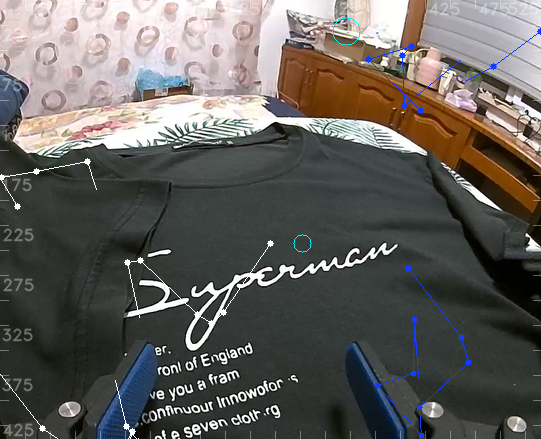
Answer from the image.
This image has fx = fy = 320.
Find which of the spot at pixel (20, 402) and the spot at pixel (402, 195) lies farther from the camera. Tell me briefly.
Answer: The spot at pixel (402, 195), it's more distant.
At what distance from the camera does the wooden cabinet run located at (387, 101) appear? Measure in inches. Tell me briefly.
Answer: Roughly 55.3 in from the viewpoint.
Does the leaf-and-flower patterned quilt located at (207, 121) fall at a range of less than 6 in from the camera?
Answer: No.
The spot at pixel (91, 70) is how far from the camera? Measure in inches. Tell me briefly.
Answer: I'd estimate 58.8 in.
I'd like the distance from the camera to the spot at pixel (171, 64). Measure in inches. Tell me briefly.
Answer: The depth is 67.8 in.
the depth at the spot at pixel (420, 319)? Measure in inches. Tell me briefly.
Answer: Looks like 6.1 in.
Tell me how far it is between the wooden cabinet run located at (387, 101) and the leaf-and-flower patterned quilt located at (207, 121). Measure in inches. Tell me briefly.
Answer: roughly 51.9 in
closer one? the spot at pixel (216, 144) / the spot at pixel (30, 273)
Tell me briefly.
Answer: The spot at pixel (30, 273), I think.
